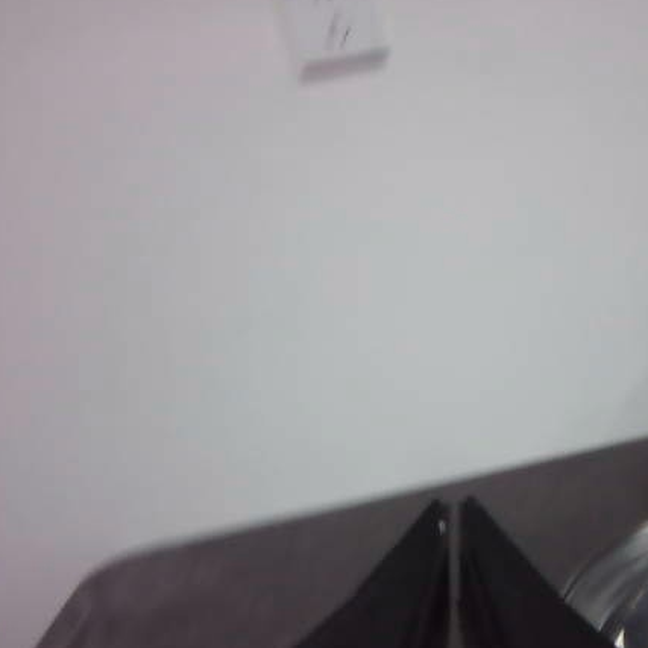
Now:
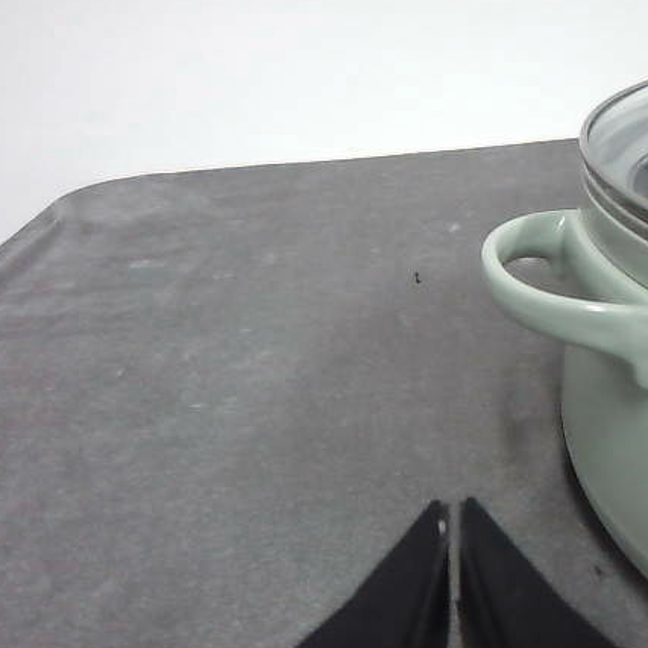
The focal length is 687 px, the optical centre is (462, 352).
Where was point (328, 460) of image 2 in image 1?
out of view
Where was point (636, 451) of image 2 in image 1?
out of view
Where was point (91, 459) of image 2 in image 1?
out of view
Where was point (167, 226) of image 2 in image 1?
[184, 616]
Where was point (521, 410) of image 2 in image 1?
out of view
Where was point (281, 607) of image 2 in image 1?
out of view
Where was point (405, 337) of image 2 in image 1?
out of view
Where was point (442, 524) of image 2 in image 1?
on the gripper
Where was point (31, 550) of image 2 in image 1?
out of view
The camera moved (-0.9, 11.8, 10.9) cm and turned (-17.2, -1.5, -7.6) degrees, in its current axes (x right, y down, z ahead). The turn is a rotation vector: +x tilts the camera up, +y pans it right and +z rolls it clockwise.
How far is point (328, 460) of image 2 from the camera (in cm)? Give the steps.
Same point in image 1: out of view, so can't triangulate
Depth by eye ≈ 32.5 cm
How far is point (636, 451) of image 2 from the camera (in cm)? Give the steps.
Same point in image 1: out of view, so can't triangulate
Depth by eye ≈ 20.5 cm
